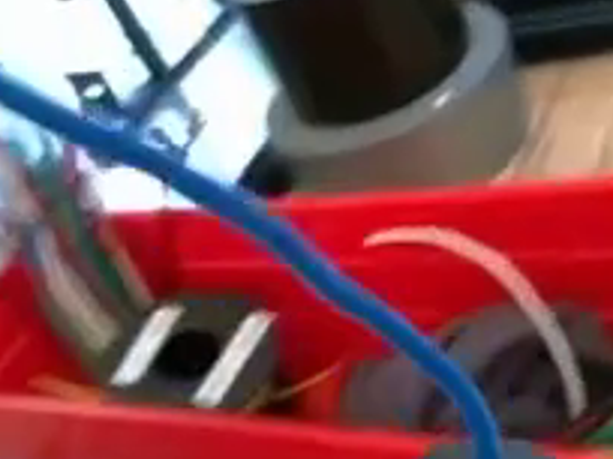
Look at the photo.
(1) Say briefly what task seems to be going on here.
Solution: Sorting or handling cables
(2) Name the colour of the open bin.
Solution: Red
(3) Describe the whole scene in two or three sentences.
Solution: A red bin holds a dark block with two white stripes and a hole, some thin wires and a dark coiled item, with a pale curved strip near it. A blue cable crosses in front of the bin. Behind it, a grey roll that looks like tape sits on a wooden-looking surface, and the whole picture is rather blurry.
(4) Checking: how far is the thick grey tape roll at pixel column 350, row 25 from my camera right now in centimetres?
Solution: About 46.2cm
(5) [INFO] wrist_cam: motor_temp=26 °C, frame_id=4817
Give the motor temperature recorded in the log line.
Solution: 26 °C
